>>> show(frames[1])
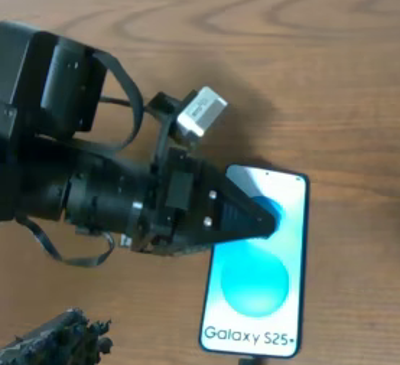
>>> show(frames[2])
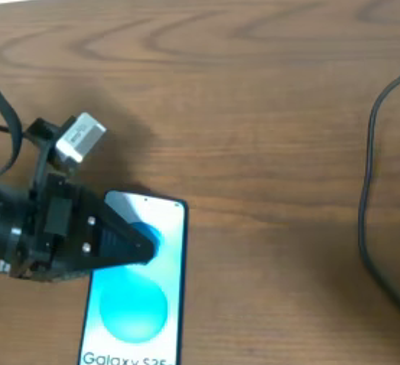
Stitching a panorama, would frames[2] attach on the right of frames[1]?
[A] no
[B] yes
[B]
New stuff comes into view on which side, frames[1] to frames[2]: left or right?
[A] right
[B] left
[A]
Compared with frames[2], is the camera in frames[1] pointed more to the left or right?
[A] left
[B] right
[A]
